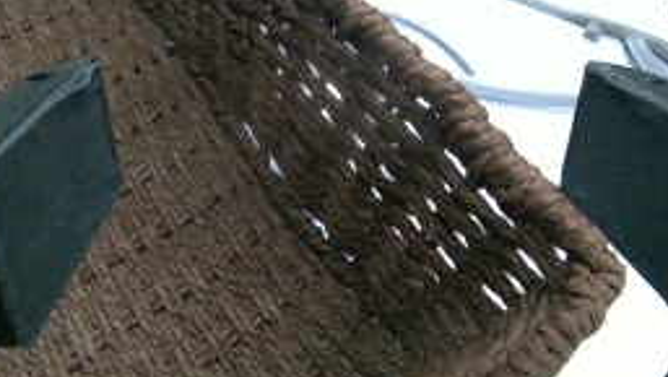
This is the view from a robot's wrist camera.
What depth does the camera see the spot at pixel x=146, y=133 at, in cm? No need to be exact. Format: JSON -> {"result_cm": 25}
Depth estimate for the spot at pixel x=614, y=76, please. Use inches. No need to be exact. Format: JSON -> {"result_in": 3}
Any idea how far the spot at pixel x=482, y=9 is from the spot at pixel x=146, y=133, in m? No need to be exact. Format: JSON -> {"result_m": 0.21}
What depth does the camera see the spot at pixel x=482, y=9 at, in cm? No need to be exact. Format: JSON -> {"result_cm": 33}
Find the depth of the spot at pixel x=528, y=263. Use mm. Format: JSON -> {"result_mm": 141}
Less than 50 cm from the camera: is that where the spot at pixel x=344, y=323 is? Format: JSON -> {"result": true}
